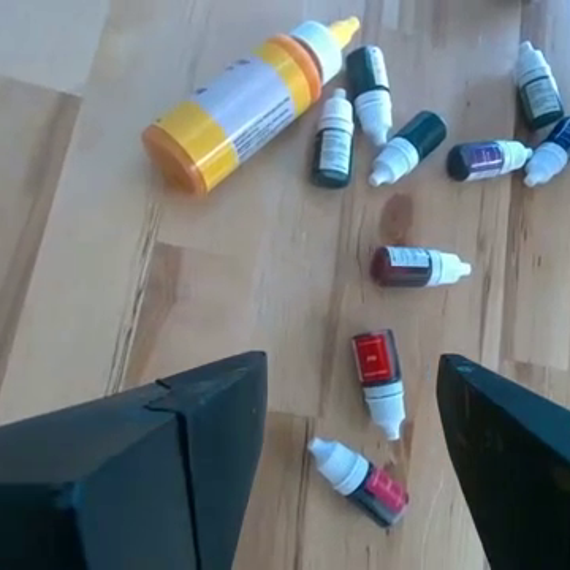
Moving the bottle located at <235, 113> only sideways to close the gap with the white cap located at <341, 464>, does it go left or right? Answer: right
In a left-right mirrored copy of the photo, which side of the bottle located at <235, 113> is the white cap located at <341, 464> on, right or left? Answer: left
